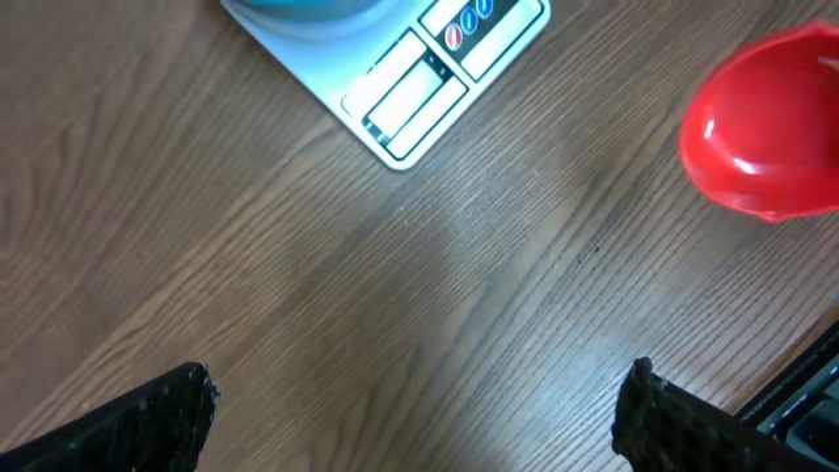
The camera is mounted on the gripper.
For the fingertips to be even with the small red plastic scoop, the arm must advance 8 centimetres.
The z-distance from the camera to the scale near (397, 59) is 27 centimetres.
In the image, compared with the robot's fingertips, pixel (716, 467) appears lower.
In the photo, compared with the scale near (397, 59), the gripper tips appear lower.
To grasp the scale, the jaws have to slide left.
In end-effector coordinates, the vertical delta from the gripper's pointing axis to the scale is 5 centimetres up.
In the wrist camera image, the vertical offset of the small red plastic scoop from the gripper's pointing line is 4 centimetres up.
